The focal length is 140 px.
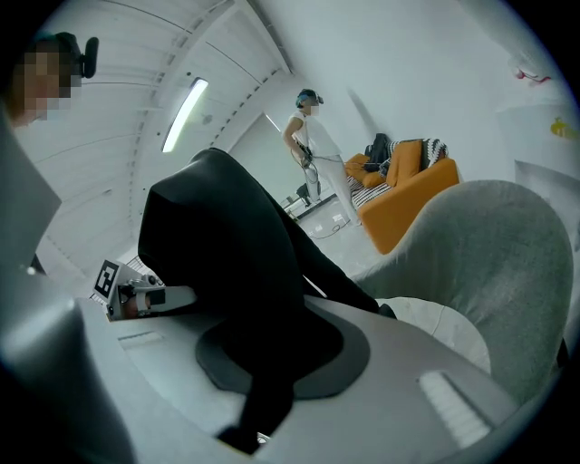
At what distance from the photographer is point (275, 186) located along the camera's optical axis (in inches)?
132.07

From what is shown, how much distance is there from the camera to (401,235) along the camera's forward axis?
70.6cm

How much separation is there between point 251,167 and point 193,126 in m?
1.621

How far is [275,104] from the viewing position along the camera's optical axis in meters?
2.308

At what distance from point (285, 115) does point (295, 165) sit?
1.104 m

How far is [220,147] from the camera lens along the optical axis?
10.015 ft

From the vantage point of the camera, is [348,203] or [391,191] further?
[348,203]

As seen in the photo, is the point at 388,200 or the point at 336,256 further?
the point at 336,256

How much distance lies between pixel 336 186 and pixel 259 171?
2451 mm

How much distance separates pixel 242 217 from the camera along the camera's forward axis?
8.4cm

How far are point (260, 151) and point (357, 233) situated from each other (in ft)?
9.407

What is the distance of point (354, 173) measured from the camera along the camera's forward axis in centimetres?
158.3

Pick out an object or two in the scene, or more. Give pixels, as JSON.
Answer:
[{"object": "grey chair", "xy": [489, 262]}]

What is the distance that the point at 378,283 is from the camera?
0.294 meters

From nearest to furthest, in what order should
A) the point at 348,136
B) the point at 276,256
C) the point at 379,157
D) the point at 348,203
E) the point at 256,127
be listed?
the point at 276,256 → the point at 379,157 → the point at 348,203 → the point at 348,136 → the point at 256,127

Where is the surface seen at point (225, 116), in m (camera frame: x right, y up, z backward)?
(-1.387, 2.485, -2.362)

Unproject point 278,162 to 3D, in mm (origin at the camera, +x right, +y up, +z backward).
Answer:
(-229, 1573, -3044)

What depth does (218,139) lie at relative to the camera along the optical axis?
9.625ft
